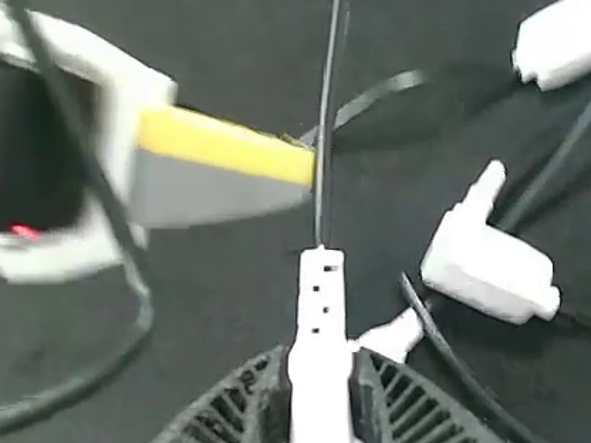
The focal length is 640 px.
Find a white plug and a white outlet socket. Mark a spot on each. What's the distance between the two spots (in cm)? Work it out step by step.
White plug: pixel (317, 413), depth ≈ 12.4 cm
White outlet socket: pixel (492, 264), depth ≈ 26.2 cm
Offset across the image ≈ 6.9 cm
Depth offset = 26.2 - 12.4 = 13.8 cm
Total distance = √(offset across the image² + depth offset²) = √(6.9² + 13.8²) = 15.4 cm
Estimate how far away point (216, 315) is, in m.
0.289
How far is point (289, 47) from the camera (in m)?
0.356
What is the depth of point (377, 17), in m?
0.360
